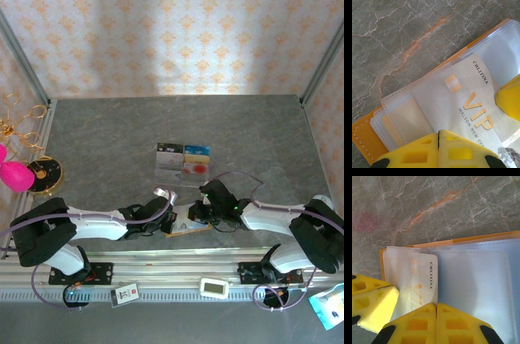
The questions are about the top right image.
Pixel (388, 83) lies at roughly 10.4 cm from the camera.
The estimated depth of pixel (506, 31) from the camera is 13.2 cm.
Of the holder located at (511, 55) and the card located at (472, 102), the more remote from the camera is the holder.
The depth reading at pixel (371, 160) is 9.2 cm.
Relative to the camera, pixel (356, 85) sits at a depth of 9.8 cm.
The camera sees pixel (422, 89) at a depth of 10.1 cm.
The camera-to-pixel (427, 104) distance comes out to 9.9 cm.
